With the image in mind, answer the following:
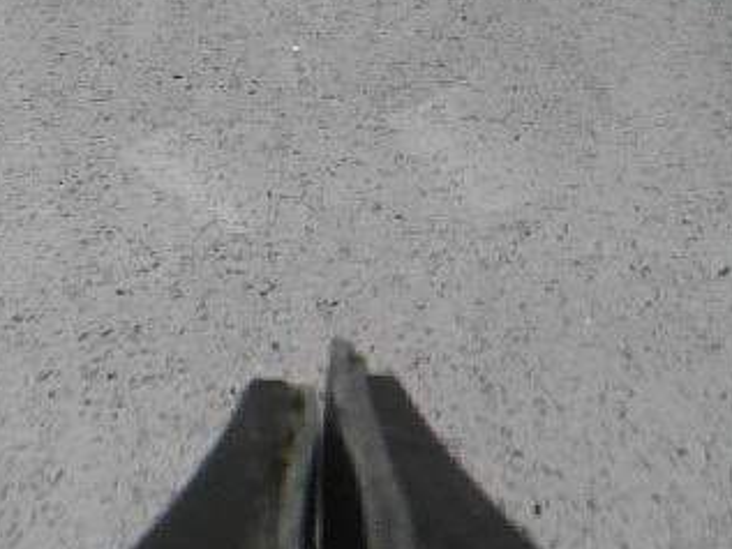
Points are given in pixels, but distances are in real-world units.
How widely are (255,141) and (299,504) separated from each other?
0.32 metres

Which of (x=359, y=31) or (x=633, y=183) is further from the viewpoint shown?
(x=359, y=31)

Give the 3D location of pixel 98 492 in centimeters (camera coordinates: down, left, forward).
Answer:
(5.6, 7.0, 29.7)

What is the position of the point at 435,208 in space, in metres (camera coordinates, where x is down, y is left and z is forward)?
(-0.022, -0.023, 0.384)

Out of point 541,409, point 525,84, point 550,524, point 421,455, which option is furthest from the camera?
point 525,84

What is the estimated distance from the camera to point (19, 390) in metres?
0.32

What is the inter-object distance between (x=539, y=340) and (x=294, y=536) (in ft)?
0.86

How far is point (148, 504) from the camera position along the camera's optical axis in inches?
11.60

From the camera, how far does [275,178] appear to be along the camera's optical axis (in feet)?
1.28

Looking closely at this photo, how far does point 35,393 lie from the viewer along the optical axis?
1.044ft

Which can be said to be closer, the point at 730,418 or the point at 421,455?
the point at 421,455

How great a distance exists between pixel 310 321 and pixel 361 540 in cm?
25.1

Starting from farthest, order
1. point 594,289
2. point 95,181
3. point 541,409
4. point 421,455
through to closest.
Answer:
point 95,181 > point 594,289 > point 541,409 > point 421,455

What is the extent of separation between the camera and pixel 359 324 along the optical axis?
0.34 meters

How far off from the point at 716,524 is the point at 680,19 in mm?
251

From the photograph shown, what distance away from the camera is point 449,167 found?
0.40 meters

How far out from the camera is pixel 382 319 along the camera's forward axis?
34.5 centimetres

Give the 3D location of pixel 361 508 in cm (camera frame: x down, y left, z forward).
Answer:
(1.9, 0.0, 9.4)

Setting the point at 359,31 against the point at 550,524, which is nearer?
the point at 550,524

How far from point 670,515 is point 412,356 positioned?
8.2 cm

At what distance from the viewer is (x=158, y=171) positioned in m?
0.39

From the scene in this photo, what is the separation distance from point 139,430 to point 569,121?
8.02 inches

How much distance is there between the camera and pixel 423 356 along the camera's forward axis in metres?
0.34
